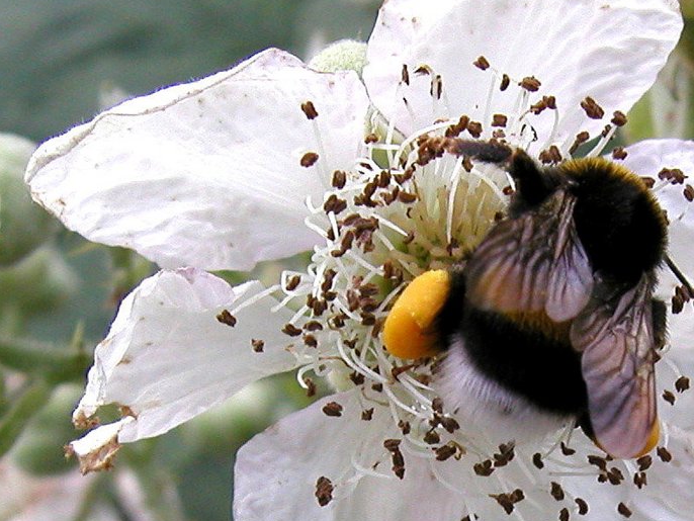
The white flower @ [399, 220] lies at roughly 5.1 inches from the camera.
